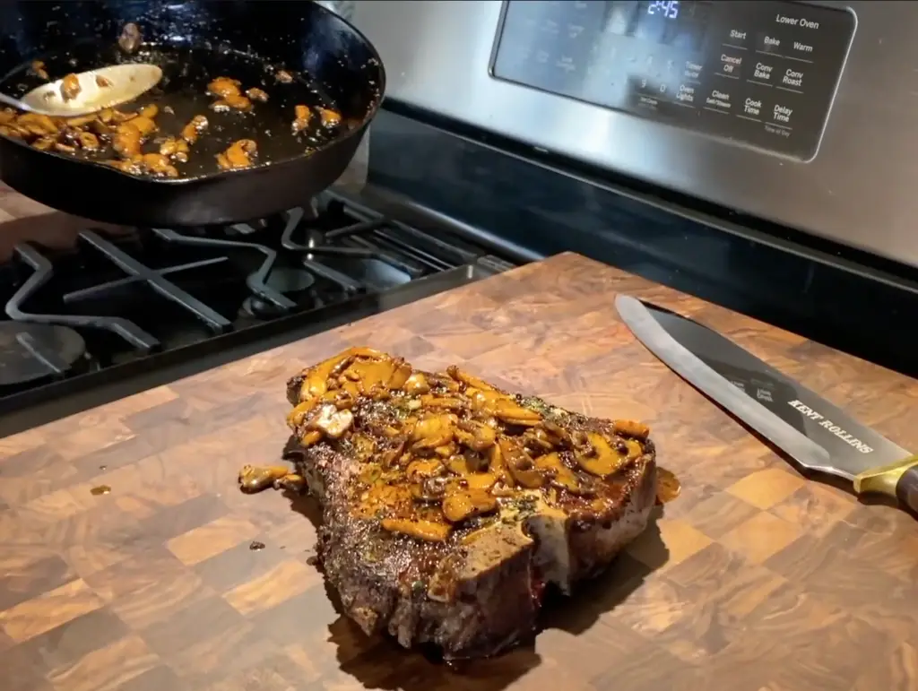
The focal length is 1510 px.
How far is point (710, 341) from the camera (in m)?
0.910
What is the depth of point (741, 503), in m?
0.779
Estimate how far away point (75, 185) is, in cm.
86.8
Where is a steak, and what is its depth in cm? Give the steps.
Pixel: (458, 496)
Endpoints: (290, 455), (628, 540)
Size in the image = √((628 - 290)² + (540 - 455)²) = 349 px
True size ≈ 16.5 cm
Distance from the camera = focal length × true size / size in the image = 1510 × 16.5 / 349 = 71.4 cm
